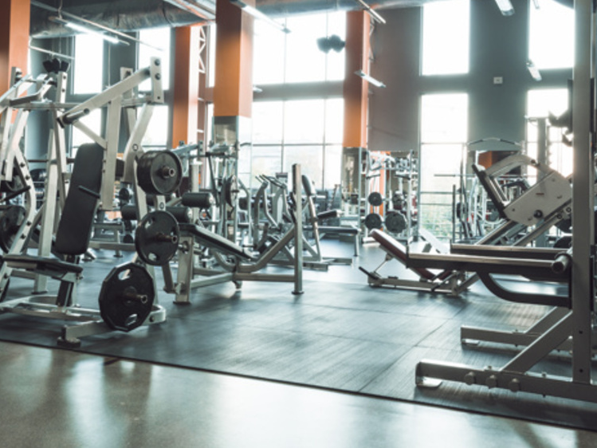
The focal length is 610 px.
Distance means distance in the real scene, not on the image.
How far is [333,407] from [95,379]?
937mm

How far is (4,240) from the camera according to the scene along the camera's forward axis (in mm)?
3937

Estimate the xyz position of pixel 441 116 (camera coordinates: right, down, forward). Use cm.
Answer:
(311, -233, 1327)

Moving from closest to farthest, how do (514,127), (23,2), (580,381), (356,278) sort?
(580,381), (356,278), (23,2), (514,127)

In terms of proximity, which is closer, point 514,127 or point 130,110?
point 130,110

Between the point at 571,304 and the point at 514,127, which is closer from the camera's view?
the point at 571,304

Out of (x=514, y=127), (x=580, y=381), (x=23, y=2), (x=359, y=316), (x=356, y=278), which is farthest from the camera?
(x=514, y=127)

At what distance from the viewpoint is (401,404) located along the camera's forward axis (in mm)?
2094

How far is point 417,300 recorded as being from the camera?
15.0ft

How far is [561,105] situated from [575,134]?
11604mm

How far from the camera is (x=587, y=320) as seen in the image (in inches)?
80.0

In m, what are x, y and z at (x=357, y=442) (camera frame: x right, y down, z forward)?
(0.17, 0.62, 1.73)

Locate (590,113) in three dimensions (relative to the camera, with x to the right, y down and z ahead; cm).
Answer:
(97, -37, 205)

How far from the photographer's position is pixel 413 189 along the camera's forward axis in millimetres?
12544

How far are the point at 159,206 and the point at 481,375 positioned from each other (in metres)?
2.06

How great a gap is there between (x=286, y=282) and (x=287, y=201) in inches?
91.2

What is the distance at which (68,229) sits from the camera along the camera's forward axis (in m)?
3.20

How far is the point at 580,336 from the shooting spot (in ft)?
6.68

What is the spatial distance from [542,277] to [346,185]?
10126 mm

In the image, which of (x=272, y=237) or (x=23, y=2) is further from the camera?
(x=23, y=2)

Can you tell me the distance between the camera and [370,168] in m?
11.3

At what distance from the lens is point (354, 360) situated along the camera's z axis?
8.82ft

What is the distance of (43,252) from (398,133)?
436 inches
